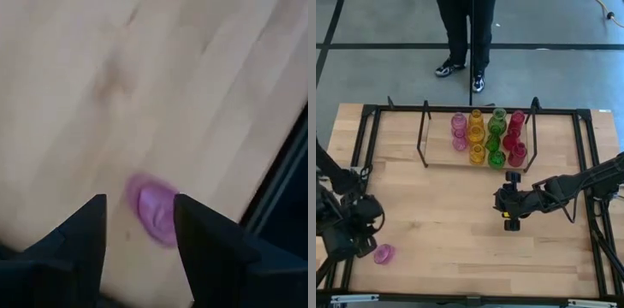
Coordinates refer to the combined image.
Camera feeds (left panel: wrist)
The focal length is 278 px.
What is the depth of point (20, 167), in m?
0.311
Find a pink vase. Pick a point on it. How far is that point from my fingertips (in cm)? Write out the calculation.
Where the fingertips would meet: at (139, 205), depth ≈ 11.0 cm
Pink vase: at (153, 210), depth ≈ 33.2 cm
Forward = object depth − fingertip depth = 33.2 − 11.0 = 22.2 cm
Right of the fingertips ≈ 3.8 cm
Down from the fingertips ≈ 4.4 cm
Total distance = √(forward² + right² + down²) = √(22.2² + 3.8² + 4.4²) = 22.9 cm
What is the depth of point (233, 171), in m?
0.340
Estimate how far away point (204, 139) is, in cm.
33.2
